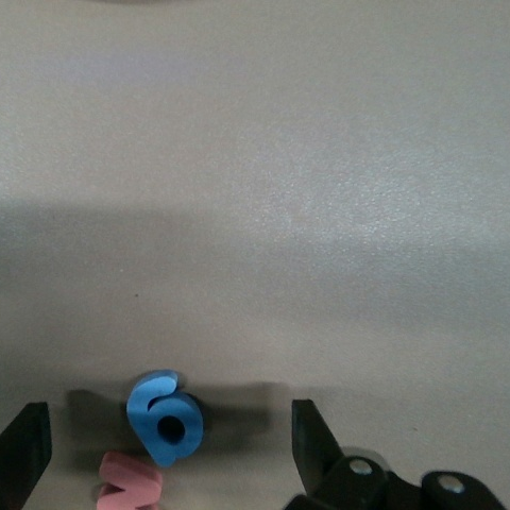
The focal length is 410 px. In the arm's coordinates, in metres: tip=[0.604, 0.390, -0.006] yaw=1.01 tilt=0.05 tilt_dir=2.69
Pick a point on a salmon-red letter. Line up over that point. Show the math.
Salmon-red letter: at (128, 483)
Where the gripper would land: (171, 406)
Offset right in the image ≈ -0.017 m
Offset up in the image ≈ -0.026 m
Image right, in the arm's axes = (cos(yaw), sin(yaw)) = (cos(1.01), sin(1.01)) = (0.532, 0.847)
Image up, in the arm's axes = (-sin(yaw), cos(yaw)) = (-0.847, 0.532)
Move = offset right × image right + offset up × image up = -0.017 × (0.532, 0.847) + (-0.026) × (-0.847, 0.532) = (0.013, -0.028) m
Goal = tip + move = (0.604, 0.390) + (0.013, -0.028) = (0.617, 0.362) m
Length of the move = √(0.013² + (-0.028)²) = 0.031 m
Lined up before the move (within 0.02 m)? 0.031 ≥ 0.02, so no
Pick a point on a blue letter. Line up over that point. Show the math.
Blue letter: at (165, 418)
Where the gripper would land: (171, 406)
Offset right in the image ≈ -0.003 m
Offset up in the image ≈ -0.002 m
Image right, in the arm's axes = (cos(yaw), sin(yaw)) = (cos(1.01), sin(1.01)) = (0.532, 0.847)
Image up, in the arm's axes = (-sin(yaw), cos(yaw)) = (-0.847, 0.532)
Move = offset right × image right + offset up × image up = -0.003 × (0.532, 0.847) + (-0.002) × (-0.847, 0.532) = (0.000, -0.004) m
Goal = tip + move = (0.604, 0.390) + (0.000, -0.004) = (0.604, 0.386) m
Length of the move = √(0.000² + (-0.004)²) = 0.004 m
Lined up before the move (within 0.02 m)? 0.004 < 0.02, so yes
